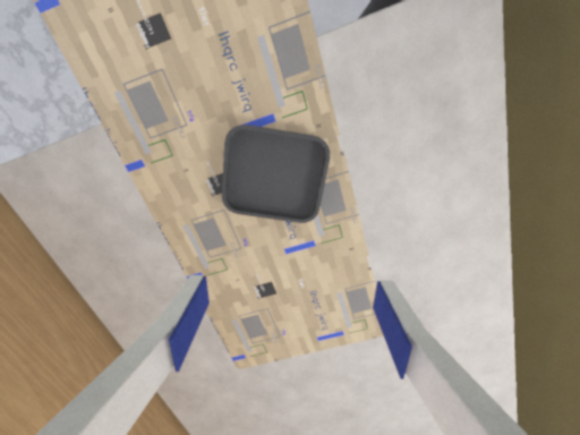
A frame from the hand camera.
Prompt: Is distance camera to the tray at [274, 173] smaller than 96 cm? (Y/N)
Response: Y.

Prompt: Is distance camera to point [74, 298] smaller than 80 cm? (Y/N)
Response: Y.

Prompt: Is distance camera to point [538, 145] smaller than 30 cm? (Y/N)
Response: N.

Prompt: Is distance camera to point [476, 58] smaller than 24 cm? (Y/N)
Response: N.

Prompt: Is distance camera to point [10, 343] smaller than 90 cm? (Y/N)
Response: Y.

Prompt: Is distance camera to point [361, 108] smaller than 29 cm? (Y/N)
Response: N.

